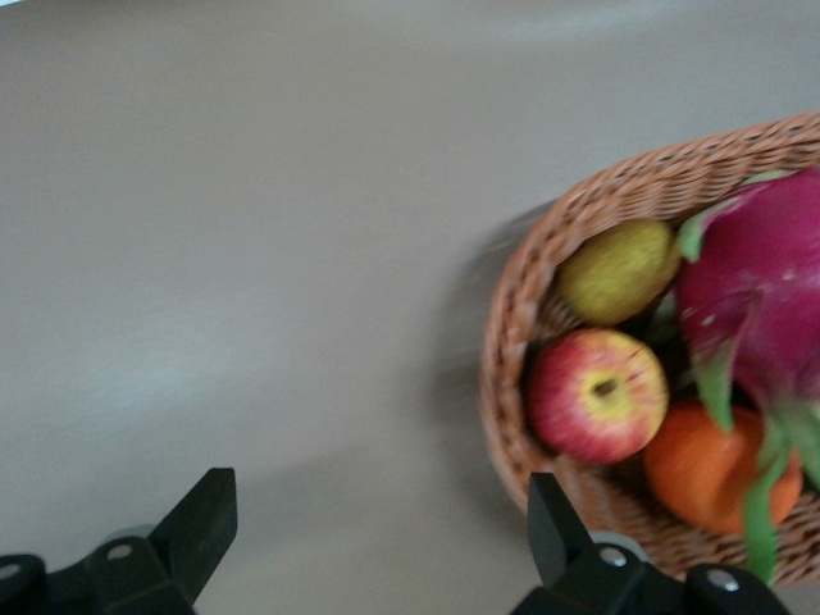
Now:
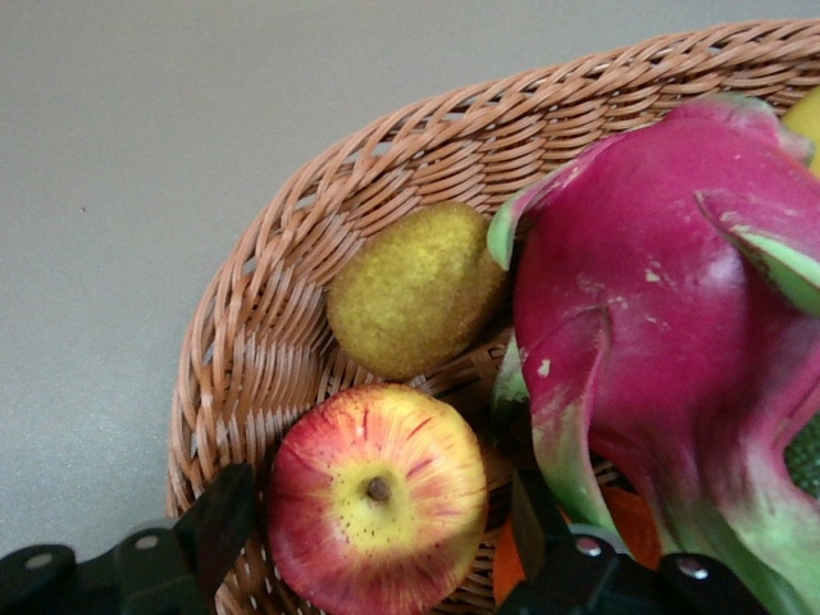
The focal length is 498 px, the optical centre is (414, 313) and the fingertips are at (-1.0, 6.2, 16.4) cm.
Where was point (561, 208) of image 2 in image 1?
[728, 228]
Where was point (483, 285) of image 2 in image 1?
[669, 273]
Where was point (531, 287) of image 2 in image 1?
[701, 274]
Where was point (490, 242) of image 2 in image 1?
[680, 247]
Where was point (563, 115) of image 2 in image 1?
[724, 164]
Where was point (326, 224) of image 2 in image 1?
[573, 232]
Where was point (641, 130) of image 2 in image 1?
[783, 179]
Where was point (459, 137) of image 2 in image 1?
[660, 178]
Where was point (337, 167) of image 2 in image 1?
[587, 196]
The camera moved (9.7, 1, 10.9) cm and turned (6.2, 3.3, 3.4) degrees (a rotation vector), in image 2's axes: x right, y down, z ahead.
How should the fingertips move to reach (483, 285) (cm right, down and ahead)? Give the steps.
Same point in image 1: (669, 273)
Lens distortion: small
Without the rotation = (669, 273) rotated by (-6.2, -3.3, -3.4) degrees = (632, 314)
Disparity in x = 632 − 483 = 149 px
Pixels from centre = 632 − 414 = 218 px
Depth = (focal length × move right − pixels from centre × move ahead) / disparity = (498 × 9.7 − 218 × 10.9) / 149 = (4830.6 − 2376.2) / 149 = 2454.4 / 149 = 16.5 cm
Right of the camera = (x − centre x) × depth / focal length = (483 − 414) × 16.5 / 498 = 2.3 cm
Down from the camera = (y − centre y) × depth / focal length = (285 − 313) × 16.5 / 498 = -0.9 cm
From the fingertips = (right, down, depth) − fingertips = (2.3, -0.9, 16.5) − (-1.0, 6.2, 16.4) = (3.3, -7.1, 0.1) cm
Is that point where the fingertips would close? no
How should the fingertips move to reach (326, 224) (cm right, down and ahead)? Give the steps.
Same point in image 1: (573, 232)
Lens distortion: small
Without the rotation = (573, 232) rotated by (-6.2, -3.3, -3.4) degrees = (537, 279)
Disparity in x = 537 − 326 = 211 px
Pixels from centre = 537 − 414 = 123 px
Depth = (focal length × move right − pixels from centre × move ahead) / disparity = (498 × 9.7 − 123 × 10.9) / 211 = (4830.6 − 1340.7) / 211 = 3489.9 / 211 = 16.5 cm
Right of the camera = (x − centre x) × depth / focal length = (326 − 414) × 16.5 / 498 = -2.9 cm
Down from the camera = (y − centre y) × depth / focal length = (224 − 313) × 16.5 / 498 = -2.9 cm
From the fingertips = (right, down, depth) − fingertips = (-2.9, -2.9, 16.5) − (-1.0, 6.2, 16.4) = (-1.9, -9.1, 0.1) cm
Is that point where the fingertips would close? no
